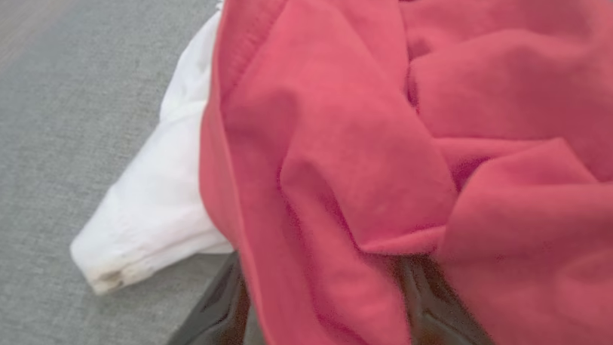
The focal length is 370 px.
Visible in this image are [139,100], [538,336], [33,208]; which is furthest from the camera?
[139,100]

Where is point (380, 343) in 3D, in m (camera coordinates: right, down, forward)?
(0.018, 0.041, 0.083)

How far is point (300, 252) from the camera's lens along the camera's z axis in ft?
0.309

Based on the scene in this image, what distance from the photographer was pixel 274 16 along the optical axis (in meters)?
0.112

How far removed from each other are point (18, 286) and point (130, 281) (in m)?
0.042

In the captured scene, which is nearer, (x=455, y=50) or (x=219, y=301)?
(x=219, y=301)

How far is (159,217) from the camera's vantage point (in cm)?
10.6

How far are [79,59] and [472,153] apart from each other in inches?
6.91

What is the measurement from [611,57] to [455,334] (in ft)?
0.251

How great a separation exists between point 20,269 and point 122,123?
0.064 meters

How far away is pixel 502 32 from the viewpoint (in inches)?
3.93

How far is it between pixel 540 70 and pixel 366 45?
0.046 metres

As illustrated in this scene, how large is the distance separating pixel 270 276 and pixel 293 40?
2.49 inches

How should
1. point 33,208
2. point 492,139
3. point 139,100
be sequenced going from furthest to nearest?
1. point 139,100
2. point 33,208
3. point 492,139

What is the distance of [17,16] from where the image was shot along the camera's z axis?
2.553ft

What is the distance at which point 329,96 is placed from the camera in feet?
0.302

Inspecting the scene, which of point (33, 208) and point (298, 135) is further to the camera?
point (33, 208)

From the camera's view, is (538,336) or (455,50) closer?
(538,336)

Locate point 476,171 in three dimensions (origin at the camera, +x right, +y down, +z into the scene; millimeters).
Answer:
(39, 0, 83)

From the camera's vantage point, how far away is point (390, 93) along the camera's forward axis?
0.304ft

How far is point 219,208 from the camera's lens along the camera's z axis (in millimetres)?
98

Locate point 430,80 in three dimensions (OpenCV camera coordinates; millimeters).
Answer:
(33, -24, 101)

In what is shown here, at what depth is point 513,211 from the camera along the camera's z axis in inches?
2.99
